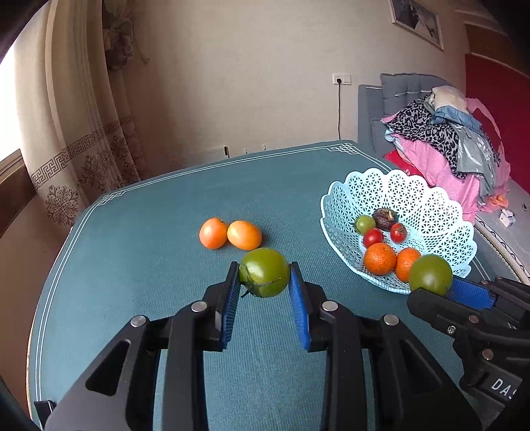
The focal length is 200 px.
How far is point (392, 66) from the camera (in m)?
1.18
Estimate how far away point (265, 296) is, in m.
0.11
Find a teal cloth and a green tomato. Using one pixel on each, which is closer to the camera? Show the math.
Teal cloth: at (133, 255), depth ≈ 26.9 cm
Green tomato: at (264, 270), depth ≈ 10.6 cm
Compare the depths: 10.6 < 26.9
Closer to the camera: green tomato
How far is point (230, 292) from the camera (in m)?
0.09
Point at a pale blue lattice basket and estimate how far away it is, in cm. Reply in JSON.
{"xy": [437, 229], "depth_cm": 21.3}
